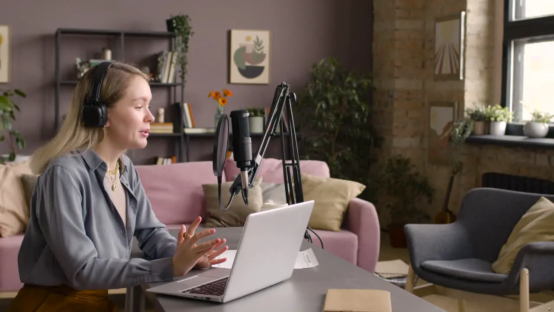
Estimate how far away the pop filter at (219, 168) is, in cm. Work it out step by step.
Edge pixels: (221, 115), (222, 210)
Real size across the view ≈ 22.9 cm
Apparent size = sqrt((222 - 221)^2 + (210 - 115)^2) = 95 px
Focal length ≈ 630 px
Distance = focal length * real size / apparent size = 630 * 22.9 / 95 = 151.9 cm
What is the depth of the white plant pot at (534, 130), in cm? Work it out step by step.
Edge pixels: (523, 129), (548, 130)
Real size across the view ≈ 18.4 cm
Apparent size = sqrt((548 - 523)^2 + (130 - 129)^2) = 25 px
Distance = focal length * real size / apparent size = 630 * 18.4 / 25 = 463.7 cm
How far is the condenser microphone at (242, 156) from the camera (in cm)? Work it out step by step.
Edge pixels: (245, 109), (245, 203)
Real size across the view ≈ 23.7 cm
Apparent size = 203 - 109 = 94 px
Distance = focal length * real size / apparent size = 630 * 23.7 / 94 = 158.8 cm
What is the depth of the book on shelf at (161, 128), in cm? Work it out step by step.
Edge pixels: (150, 127), (173, 127)
Real size across the view ≈ 20.3 cm
Apparent size = 173 - 150 = 23 px
Distance = focal length * real size / apparent size = 630 * 20.3 / 23 = 556.0 cm
